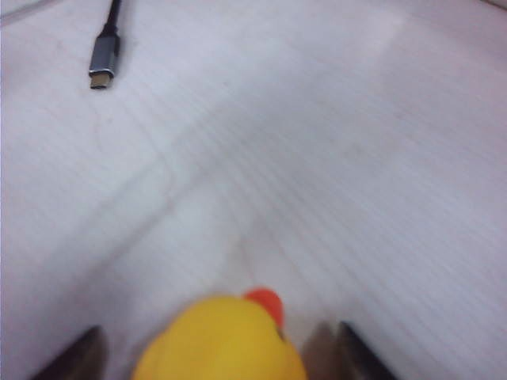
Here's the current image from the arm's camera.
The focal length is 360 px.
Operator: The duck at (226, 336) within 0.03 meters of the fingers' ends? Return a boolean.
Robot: true
